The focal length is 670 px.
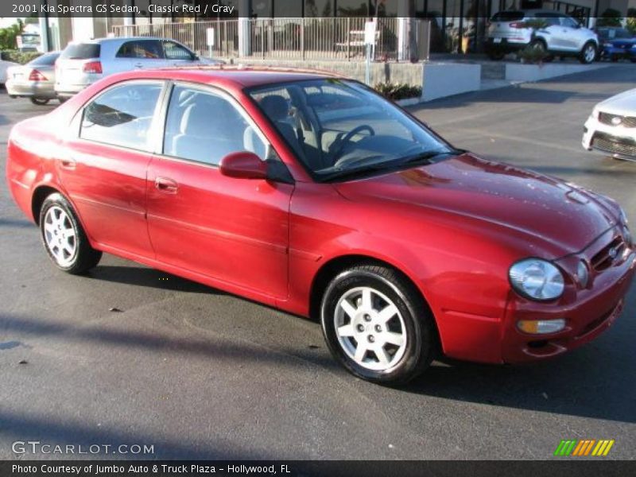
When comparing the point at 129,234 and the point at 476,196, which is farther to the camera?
the point at 129,234

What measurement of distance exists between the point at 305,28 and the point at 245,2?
501 cm

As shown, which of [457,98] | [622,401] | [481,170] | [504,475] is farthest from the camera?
[457,98]

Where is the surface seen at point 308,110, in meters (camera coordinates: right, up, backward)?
(-0.07, 0.85, -4.39)

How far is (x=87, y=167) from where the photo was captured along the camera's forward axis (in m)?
4.92

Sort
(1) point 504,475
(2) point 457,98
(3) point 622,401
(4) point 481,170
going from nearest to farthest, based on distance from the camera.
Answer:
(1) point 504,475, (3) point 622,401, (4) point 481,170, (2) point 457,98

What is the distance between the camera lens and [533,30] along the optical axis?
76.2 feet

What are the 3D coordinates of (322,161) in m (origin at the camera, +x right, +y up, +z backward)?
(0.03, 0.47, -4.07)

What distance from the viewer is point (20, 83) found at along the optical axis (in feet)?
56.9

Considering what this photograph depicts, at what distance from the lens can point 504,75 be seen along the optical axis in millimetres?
21406

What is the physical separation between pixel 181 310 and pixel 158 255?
422 mm

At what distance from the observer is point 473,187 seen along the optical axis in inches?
152

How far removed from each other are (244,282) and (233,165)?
0.79m

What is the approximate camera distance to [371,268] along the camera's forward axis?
3553mm

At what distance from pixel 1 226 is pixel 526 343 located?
5.62 m

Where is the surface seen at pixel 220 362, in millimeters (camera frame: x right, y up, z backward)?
(-581, -738, -3977)

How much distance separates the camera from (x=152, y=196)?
4.50m

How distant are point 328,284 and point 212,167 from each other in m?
1.09

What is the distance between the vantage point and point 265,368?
3896 millimetres

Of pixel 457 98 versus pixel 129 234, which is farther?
pixel 457 98

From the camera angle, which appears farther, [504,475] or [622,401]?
[622,401]

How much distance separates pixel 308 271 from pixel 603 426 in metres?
1.72

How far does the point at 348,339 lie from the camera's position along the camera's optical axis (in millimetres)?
3781
